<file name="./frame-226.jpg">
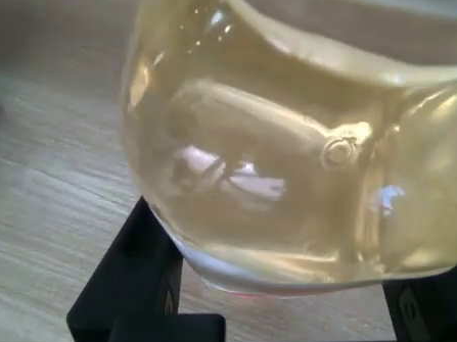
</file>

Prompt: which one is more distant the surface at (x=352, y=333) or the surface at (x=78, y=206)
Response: The surface at (x=78, y=206)

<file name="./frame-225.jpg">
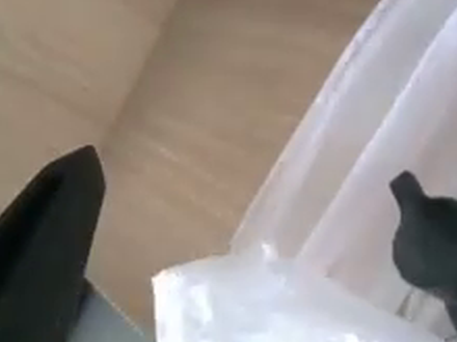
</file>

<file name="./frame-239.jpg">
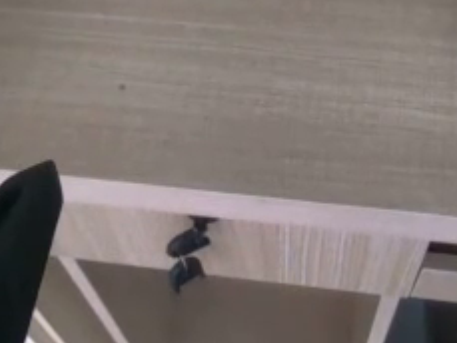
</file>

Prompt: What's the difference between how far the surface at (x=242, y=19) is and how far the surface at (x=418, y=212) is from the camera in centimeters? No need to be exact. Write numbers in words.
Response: Eight centimetres

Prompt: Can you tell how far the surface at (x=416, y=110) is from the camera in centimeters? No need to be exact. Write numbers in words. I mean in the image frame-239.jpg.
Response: Thirty-nine centimetres

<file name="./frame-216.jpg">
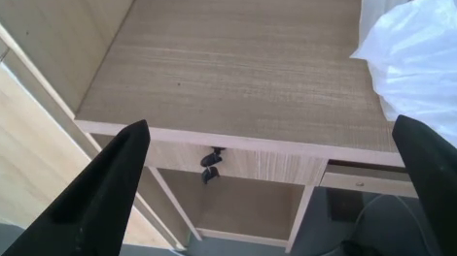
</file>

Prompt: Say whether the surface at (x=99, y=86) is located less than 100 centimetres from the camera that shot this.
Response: Yes

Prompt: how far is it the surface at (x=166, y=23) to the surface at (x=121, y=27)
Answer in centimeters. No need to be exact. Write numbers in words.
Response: Seven centimetres

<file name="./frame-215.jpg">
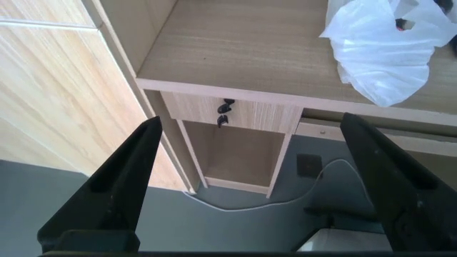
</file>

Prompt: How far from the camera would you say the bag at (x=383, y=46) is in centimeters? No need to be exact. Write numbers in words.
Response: Thirty-three centimetres

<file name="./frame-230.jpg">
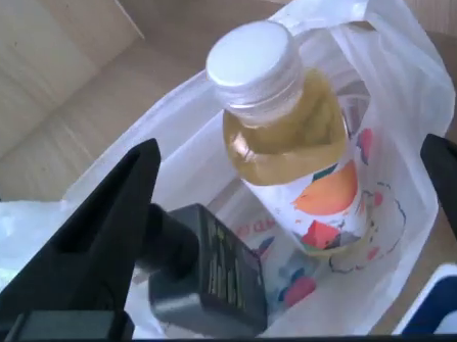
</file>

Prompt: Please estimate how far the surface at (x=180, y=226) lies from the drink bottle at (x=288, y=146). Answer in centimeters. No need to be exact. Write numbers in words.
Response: Seven centimetres

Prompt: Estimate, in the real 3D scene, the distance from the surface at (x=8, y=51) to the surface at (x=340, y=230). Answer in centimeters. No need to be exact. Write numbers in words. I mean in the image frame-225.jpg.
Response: Thirty-nine centimetres

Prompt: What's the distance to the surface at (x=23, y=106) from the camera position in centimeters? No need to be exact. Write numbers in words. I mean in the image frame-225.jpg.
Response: Sixty-three centimetres

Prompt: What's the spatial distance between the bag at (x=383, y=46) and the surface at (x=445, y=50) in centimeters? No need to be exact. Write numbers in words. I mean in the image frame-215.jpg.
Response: Twenty-two centimetres

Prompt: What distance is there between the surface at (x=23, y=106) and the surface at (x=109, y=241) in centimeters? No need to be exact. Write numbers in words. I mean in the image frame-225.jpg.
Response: Fifteen centimetres

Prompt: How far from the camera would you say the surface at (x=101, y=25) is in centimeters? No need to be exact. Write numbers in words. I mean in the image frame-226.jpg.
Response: Twenty-nine centimetres

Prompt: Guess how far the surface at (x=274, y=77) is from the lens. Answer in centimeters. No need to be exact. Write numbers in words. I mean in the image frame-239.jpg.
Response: Forty centimetres

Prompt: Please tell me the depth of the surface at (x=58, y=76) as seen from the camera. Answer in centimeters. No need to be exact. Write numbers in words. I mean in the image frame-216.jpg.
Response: Thirty-six centimetres

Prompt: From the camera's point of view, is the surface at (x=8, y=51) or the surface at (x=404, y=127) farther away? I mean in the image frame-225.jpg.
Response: The surface at (x=8, y=51)

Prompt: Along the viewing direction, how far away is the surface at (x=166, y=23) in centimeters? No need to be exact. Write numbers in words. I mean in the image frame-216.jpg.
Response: Forty-six centimetres

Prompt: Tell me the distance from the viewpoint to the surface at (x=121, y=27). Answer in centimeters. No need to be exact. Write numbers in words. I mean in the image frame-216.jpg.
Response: Forty-seven centimetres

